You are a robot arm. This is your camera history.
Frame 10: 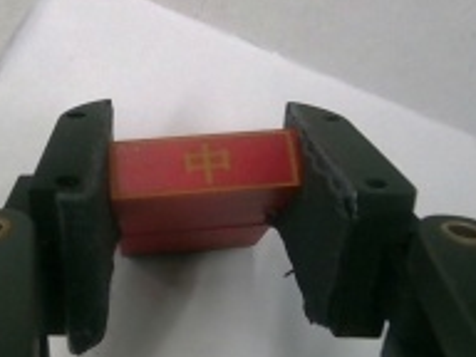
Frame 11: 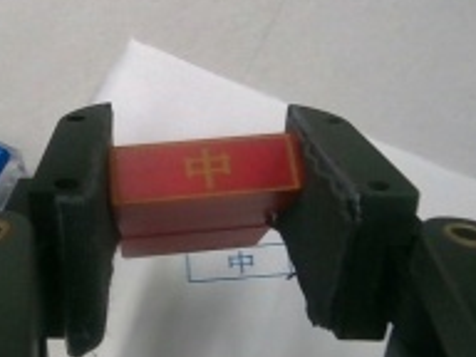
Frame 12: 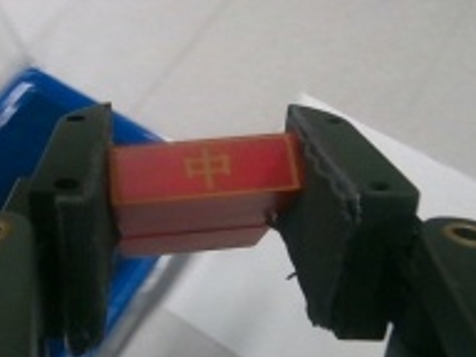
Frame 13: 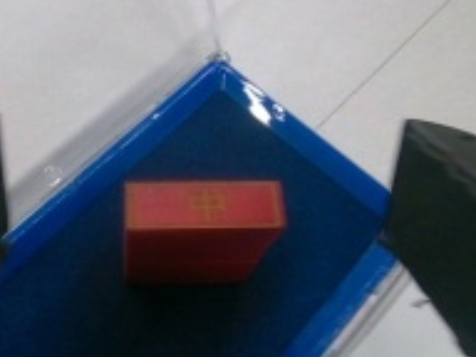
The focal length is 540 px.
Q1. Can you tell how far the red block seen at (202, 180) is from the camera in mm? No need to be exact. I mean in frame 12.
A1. 99 mm

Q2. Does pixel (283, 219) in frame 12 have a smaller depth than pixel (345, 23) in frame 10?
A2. yes

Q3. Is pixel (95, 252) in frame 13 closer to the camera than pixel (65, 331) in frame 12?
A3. no

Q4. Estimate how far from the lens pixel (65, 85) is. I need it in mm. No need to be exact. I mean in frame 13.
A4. 182 mm

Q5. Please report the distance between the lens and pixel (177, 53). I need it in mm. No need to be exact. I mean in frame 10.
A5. 144 mm

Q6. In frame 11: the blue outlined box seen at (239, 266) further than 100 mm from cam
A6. yes

